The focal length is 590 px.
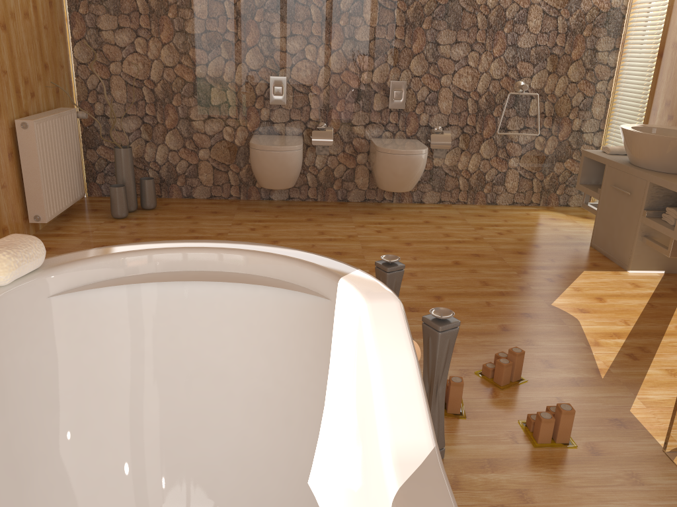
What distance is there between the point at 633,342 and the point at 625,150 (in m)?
1.43

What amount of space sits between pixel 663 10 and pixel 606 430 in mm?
3184

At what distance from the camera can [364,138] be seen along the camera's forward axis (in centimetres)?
444

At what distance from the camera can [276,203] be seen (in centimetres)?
449

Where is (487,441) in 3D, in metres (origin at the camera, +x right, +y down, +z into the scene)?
(0.47, 0.60, 1.85)

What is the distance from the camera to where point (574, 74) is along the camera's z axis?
439cm

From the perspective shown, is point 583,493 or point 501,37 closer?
point 583,493

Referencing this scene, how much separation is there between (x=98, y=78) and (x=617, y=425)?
3.90 m

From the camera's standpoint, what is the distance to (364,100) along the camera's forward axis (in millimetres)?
4346

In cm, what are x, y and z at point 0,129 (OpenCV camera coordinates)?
(-182, -67, 316)

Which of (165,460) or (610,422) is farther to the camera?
(610,422)

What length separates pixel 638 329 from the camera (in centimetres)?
266

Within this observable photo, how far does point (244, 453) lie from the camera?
1437 mm

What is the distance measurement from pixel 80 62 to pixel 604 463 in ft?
13.2

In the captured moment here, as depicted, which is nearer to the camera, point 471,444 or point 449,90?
point 471,444

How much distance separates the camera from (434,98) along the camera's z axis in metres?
4.37

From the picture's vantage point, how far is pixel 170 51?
13.6 feet

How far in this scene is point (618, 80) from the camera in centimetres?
442

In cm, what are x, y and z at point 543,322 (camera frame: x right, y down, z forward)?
(94, 32, 269)

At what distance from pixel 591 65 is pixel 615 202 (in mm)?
1411

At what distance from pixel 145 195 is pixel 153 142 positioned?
46 centimetres

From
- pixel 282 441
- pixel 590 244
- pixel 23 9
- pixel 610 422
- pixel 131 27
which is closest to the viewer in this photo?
pixel 282 441

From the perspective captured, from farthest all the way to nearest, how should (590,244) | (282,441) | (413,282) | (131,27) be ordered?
(131,27), (590,244), (413,282), (282,441)
